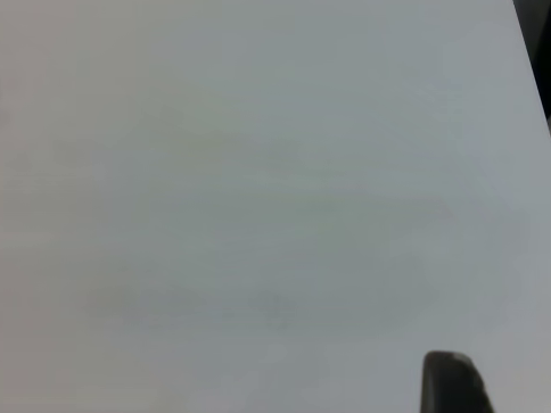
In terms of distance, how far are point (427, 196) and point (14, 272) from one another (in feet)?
1.052

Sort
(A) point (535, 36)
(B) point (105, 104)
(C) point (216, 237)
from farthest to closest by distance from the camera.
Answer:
(A) point (535, 36) > (B) point (105, 104) > (C) point (216, 237)

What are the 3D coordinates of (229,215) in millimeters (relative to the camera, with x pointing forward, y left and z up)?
(540, 36, -7)

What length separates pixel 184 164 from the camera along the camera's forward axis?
22.08 inches

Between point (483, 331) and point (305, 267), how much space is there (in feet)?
0.450

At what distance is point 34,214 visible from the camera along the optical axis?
0.530 meters

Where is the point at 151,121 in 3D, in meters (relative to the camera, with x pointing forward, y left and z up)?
(0.580, 0.103, 0.071)

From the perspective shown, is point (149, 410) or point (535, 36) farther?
point (535, 36)

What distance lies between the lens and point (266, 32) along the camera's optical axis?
0.639 m

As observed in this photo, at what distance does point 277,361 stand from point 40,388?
0.519ft

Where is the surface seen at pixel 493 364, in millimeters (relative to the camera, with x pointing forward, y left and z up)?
(491, -155, -112)

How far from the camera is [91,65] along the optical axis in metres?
0.605

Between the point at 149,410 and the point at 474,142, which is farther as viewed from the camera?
the point at 474,142

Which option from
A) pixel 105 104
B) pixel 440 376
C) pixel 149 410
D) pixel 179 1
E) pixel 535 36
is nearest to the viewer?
pixel 440 376

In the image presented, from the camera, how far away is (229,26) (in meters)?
0.639

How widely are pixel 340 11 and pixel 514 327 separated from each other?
1.087ft

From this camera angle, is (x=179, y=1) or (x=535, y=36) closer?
(x=179, y=1)

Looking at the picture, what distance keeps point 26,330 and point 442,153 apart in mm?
352

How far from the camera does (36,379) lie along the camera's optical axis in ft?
1.535

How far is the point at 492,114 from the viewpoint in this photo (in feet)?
1.988

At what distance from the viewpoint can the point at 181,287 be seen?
50.7 centimetres

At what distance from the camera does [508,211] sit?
557 mm

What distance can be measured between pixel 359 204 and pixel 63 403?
26.1 cm
